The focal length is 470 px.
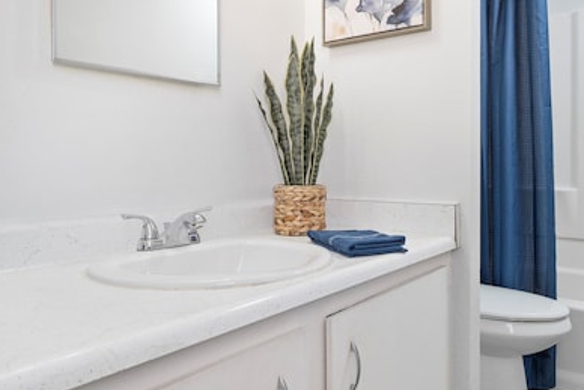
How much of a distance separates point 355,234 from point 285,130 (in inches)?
18.3

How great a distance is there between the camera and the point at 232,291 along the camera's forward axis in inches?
32.4

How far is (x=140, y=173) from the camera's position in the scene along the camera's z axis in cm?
129

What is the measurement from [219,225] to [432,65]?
82 cm

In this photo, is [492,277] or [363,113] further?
[492,277]

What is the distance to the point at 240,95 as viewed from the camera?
1533 millimetres

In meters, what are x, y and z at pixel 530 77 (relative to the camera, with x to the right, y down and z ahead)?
(1.08, -0.53, 1.98)

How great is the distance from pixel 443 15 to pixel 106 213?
110cm

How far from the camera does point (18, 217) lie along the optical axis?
1.09 m

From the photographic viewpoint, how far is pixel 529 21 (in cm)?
198

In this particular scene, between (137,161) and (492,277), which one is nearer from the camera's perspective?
(137,161)

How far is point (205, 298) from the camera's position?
79cm

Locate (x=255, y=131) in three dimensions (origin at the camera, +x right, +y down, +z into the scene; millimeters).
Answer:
(-116, -211, 1579)

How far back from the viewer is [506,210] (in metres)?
2.01

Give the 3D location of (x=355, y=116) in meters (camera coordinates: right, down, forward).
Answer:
(0.23, -0.27, 1.60)

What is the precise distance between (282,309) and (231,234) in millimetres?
705

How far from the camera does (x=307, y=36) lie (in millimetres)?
1726

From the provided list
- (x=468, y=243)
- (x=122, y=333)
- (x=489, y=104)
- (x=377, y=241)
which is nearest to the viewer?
(x=122, y=333)

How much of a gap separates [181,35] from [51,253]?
0.66 metres

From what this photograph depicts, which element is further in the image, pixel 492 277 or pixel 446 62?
pixel 492 277

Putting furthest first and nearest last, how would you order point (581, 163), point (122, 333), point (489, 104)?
point (581, 163)
point (489, 104)
point (122, 333)

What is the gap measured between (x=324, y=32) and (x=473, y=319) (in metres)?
1.09

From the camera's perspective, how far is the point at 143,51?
128 centimetres
